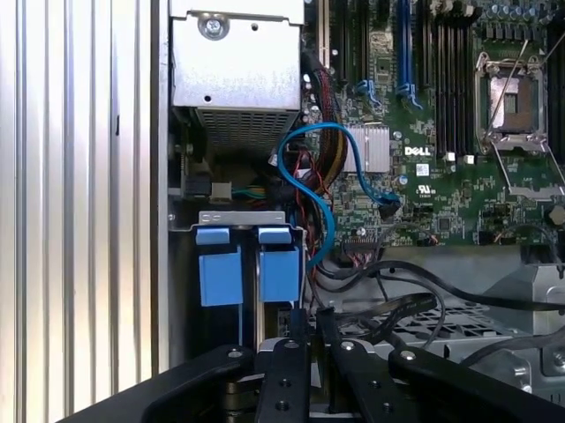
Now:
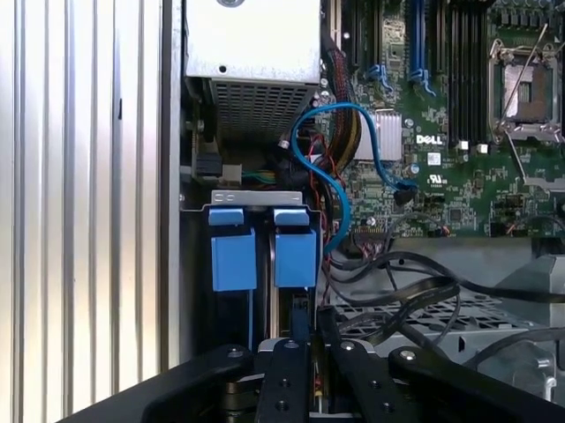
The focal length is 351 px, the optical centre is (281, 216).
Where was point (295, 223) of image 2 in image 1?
[278, 241]
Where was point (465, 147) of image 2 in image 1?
[452, 158]
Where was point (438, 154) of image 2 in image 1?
[426, 165]
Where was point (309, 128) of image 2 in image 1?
[299, 142]
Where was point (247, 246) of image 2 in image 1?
[233, 263]
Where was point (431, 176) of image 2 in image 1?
[419, 187]
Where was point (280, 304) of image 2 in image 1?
[265, 318]
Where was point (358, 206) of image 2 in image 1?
[349, 217]
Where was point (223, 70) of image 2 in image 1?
[208, 99]
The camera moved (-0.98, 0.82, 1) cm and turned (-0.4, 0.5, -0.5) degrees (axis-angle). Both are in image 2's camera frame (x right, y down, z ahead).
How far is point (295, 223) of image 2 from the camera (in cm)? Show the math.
Match in image 1: (278, 241)
Lens distortion: small
Corrected for the turn = (278, 241) rotated by (0.4, -0.5, 0.5) degrees = (275, 239)
Parallax in x = 275 - 295 = -20 px
Pixels from centre = 275 - 281 = -6 px
Depth = (focal length * move right - pixels from centre * move ahead) / parallax = (351 * (-0.98) - (-6) * 1) / (-20) = (-343.98 - (-6)) / (-20) = -337.98 / (-20) = 16.9 cm
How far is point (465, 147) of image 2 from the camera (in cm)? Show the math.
Match in image 1: (452, 158)
Lens distortion: small
Corrected for the turn = (452, 158) rotated by (0.4, -0.5, 0.5) degrees = (449, 157)
Parallax in x = 449 - 465 = -16 px
Pixels from centre = 449 - 281 = 168 px
Depth = (focal length * move right - pixels from centre * move ahead) / parallax = (351 * (-0.98) - 168 * 1) / (-16) = (-343.98 - 168) / (-16) = -511.98 / (-16) = 32.0 cm
